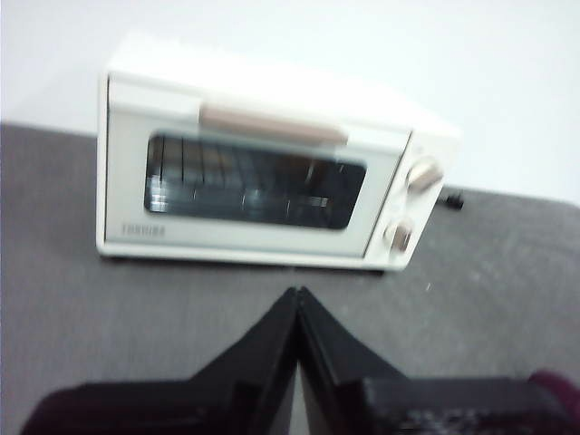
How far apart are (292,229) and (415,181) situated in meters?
0.145

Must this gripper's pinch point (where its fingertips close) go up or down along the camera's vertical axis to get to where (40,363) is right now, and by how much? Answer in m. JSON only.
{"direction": "down", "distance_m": 0.085}

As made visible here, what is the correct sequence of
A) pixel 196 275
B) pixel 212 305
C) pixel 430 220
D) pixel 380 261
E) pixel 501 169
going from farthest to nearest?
1. pixel 501 169
2. pixel 430 220
3. pixel 380 261
4. pixel 196 275
5. pixel 212 305

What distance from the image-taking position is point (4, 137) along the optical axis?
2.106 feet

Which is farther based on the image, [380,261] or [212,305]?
[380,261]

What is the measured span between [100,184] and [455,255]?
0.519 metres

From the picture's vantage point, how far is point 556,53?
32.70 inches

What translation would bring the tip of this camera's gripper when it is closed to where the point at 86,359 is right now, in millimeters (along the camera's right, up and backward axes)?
(-173, -86, -214)

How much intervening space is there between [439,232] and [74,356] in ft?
1.901

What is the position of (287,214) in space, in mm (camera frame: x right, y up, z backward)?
(-10, 4, -449)

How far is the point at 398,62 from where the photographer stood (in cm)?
77.7

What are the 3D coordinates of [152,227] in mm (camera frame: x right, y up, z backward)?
(-145, -9, -414)

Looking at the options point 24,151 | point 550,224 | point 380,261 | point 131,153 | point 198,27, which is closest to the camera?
point 131,153

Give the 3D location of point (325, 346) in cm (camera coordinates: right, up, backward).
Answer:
(0.6, -2.8, -9.1)

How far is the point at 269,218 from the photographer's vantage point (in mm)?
446

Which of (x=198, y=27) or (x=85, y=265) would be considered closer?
(x=85, y=265)

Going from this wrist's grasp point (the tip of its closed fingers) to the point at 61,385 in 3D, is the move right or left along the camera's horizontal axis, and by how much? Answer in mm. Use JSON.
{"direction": "left", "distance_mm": 180}

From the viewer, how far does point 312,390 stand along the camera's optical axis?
0.098 metres

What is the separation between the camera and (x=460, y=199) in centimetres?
84.0

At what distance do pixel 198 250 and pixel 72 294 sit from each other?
0.124m

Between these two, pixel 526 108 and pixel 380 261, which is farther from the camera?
pixel 526 108

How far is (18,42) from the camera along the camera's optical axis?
63.4 centimetres

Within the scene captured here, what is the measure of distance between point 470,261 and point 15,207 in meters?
0.633

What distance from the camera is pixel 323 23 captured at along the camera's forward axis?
71.2cm

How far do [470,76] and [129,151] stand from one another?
70.8 cm

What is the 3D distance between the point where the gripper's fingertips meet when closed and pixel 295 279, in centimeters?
37.6

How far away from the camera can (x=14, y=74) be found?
0.656m
